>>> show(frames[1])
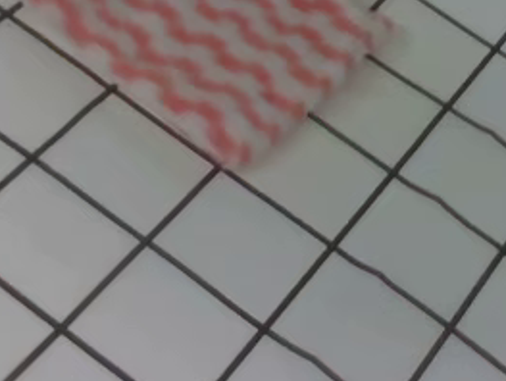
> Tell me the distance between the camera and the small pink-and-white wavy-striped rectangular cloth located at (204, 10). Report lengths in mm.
418 mm
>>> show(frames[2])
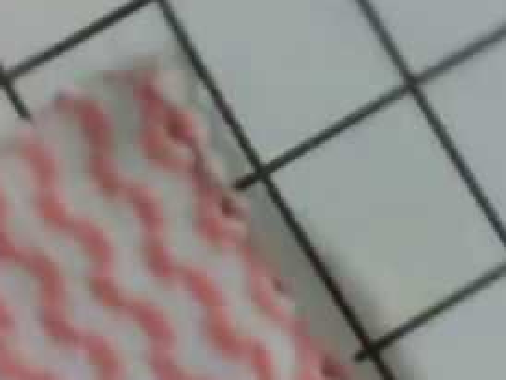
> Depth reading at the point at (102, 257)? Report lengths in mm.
248 mm
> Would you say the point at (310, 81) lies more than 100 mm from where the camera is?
yes
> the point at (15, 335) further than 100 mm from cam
yes
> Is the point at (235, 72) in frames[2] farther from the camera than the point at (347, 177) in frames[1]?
no
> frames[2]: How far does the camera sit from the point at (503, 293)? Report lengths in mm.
250 mm
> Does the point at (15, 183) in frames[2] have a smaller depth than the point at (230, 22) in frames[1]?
yes
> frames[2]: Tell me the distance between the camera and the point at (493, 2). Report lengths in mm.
258 mm
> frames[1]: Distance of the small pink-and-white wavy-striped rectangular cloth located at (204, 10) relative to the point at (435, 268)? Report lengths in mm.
124 mm
